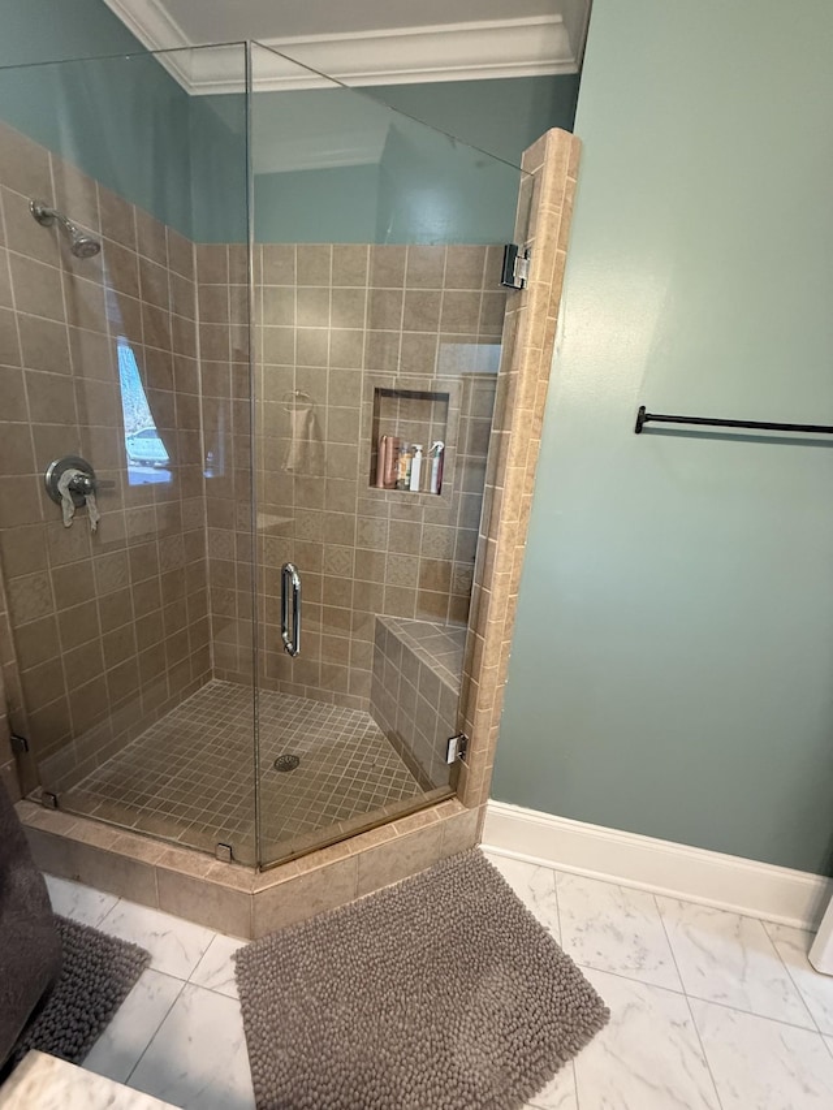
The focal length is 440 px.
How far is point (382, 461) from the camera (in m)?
1.855
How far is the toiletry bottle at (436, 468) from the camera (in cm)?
180.6
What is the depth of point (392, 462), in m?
1.847
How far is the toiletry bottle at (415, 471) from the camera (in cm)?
183.6
